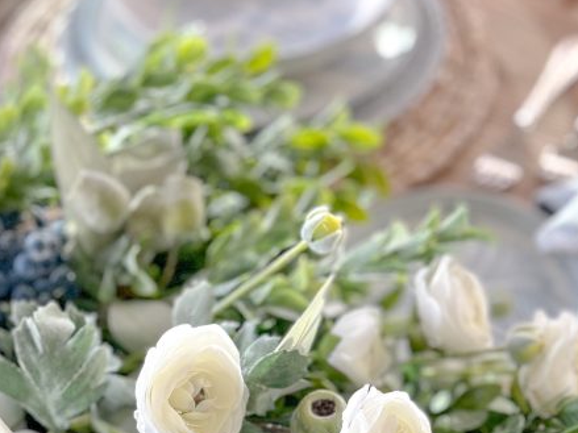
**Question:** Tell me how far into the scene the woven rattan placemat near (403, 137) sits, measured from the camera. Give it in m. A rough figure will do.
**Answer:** 1.2

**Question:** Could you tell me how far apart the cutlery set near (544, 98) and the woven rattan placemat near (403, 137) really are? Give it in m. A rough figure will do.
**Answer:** 0.1

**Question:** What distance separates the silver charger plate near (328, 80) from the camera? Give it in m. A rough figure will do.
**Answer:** 1.2

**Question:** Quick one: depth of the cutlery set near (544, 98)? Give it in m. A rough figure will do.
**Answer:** 1.2

